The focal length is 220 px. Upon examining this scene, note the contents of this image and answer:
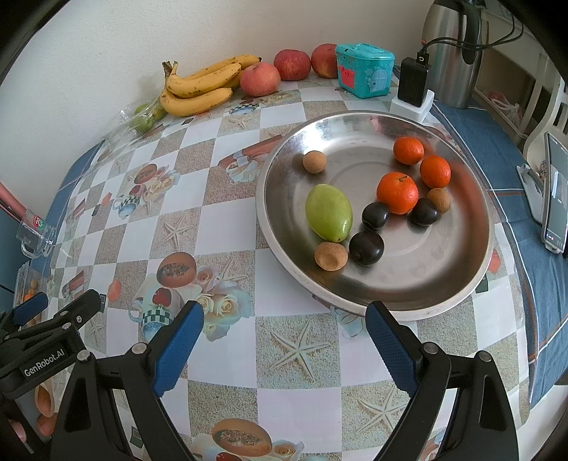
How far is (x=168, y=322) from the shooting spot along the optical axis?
0.598 feet

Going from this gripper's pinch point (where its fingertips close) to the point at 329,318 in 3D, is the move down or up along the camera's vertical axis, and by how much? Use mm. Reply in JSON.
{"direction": "down", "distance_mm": 23}

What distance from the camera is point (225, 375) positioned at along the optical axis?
0.155m

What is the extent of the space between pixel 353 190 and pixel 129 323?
0.286 m

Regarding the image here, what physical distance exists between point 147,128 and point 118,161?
0.099 meters

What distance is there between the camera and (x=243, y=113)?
30.6 centimetres

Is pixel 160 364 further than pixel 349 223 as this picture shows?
No

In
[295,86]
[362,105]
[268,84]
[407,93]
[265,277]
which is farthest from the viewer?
[295,86]

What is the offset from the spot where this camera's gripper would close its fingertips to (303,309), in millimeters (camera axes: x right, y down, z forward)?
(16, 16, 42)

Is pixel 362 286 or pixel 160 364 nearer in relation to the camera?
pixel 160 364

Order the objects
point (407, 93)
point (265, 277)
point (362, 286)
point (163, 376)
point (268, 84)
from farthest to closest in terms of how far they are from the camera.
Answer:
point (268, 84) → point (407, 93) → point (265, 277) → point (362, 286) → point (163, 376)

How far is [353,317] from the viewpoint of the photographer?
16.0 centimetres

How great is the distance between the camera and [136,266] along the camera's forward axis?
0.725ft

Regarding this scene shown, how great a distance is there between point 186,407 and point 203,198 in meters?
0.227

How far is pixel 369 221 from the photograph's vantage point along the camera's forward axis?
0.172 metres

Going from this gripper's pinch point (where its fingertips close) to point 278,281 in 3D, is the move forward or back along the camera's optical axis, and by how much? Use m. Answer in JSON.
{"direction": "forward", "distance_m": 0.056}

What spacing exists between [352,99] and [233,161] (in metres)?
0.221

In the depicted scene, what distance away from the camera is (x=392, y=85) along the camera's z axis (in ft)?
0.980

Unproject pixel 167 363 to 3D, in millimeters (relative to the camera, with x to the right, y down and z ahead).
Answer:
(-44, 46, 66)

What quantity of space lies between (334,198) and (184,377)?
0.207 meters

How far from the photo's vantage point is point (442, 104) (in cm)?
26.3

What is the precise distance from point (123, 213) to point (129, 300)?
0.150 metres

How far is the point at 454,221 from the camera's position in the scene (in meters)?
0.172

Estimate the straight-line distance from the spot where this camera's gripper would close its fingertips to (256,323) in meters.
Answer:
0.057

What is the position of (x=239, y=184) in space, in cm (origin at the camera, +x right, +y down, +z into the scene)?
(-5.0, -6.8, 24.0)

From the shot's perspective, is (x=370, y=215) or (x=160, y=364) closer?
(x=160, y=364)

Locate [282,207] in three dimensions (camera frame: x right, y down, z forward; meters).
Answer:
(-0.001, -0.033, 0.200)
